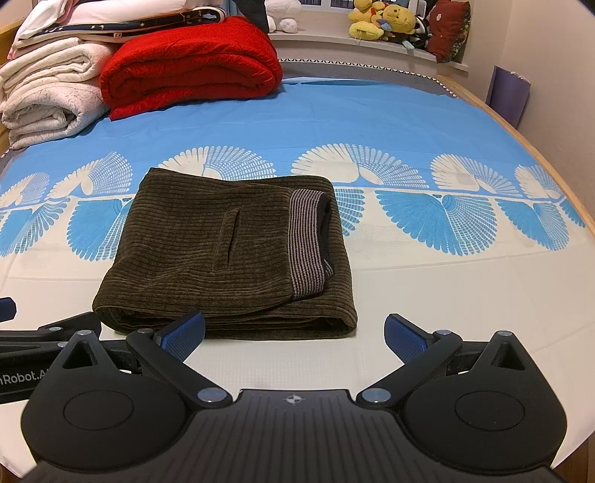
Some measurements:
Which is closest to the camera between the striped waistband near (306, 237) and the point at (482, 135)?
I'd say the striped waistband near (306, 237).

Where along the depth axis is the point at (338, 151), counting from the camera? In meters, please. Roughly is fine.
I'd estimate 0.57 m.

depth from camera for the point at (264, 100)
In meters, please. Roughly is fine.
Roughly 0.75 m from the viewpoint.

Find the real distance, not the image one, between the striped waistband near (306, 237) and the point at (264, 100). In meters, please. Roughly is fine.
Best guess: 0.62 m.

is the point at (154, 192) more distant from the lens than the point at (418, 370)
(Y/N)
Y

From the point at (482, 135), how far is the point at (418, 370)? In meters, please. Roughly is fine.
Somewhere around 0.94 m.

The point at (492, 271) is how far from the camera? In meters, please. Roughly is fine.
Maybe 0.37 m.

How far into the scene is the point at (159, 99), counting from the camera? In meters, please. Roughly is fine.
About 0.69 m from the camera.

